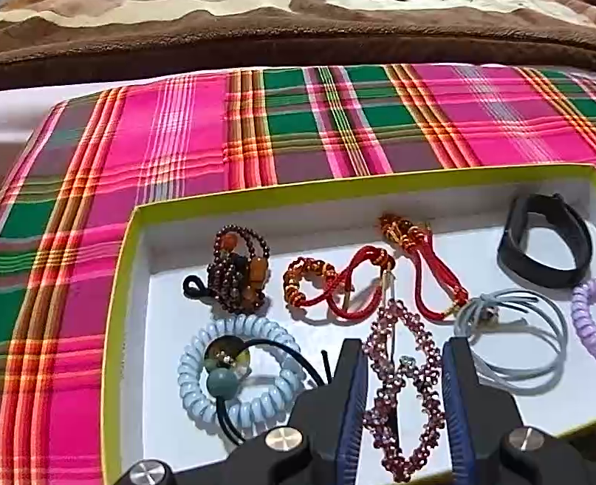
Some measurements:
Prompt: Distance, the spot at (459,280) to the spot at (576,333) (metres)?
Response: Around 0.067 metres.

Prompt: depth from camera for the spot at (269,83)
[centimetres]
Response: Around 38.3 centimetres.

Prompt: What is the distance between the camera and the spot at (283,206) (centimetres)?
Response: Around 23.7 centimetres.

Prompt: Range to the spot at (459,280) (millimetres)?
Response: Around 222 millimetres.

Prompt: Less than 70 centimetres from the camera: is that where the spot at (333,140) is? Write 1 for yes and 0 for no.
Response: 1

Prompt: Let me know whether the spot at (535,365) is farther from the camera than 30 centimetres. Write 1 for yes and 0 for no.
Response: 0

